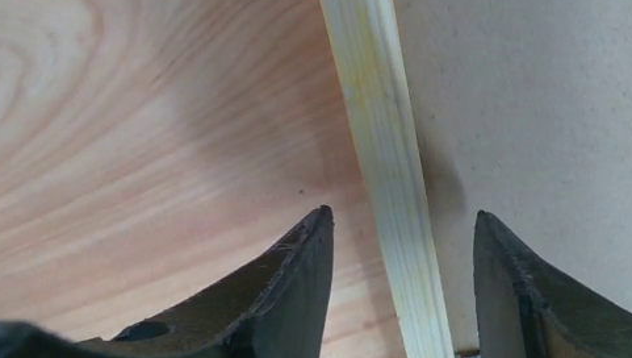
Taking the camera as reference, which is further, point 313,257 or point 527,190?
point 527,190

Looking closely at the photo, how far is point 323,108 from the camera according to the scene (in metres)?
0.151

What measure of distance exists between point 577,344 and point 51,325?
0.175 metres

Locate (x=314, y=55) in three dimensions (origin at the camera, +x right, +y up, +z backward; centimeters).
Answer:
(0.0, 3.1, -14.3)

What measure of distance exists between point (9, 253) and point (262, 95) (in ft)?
0.296

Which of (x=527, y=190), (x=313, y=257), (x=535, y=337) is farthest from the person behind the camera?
(x=527, y=190)

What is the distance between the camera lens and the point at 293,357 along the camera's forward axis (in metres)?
0.096

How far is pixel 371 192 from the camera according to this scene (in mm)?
144

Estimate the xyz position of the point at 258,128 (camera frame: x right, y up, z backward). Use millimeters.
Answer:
(-15, 14, -154)

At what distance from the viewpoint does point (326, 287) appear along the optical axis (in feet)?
0.437

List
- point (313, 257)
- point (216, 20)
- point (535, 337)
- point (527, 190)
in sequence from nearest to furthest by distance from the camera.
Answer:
point (535, 337) → point (313, 257) → point (216, 20) → point (527, 190)

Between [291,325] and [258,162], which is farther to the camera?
[258,162]

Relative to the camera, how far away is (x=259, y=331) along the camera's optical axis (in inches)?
3.04

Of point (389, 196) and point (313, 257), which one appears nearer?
point (313, 257)

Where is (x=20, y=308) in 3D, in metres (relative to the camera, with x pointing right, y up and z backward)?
(-0.089, -0.039, -0.192)

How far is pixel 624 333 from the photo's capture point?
7.0 centimetres

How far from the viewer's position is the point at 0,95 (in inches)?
5.96

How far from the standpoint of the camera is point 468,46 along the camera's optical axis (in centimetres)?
13.8

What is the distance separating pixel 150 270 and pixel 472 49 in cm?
11.6

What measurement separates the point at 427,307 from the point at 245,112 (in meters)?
0.076

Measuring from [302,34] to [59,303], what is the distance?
0.116 meters

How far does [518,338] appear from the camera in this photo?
3.41 inches
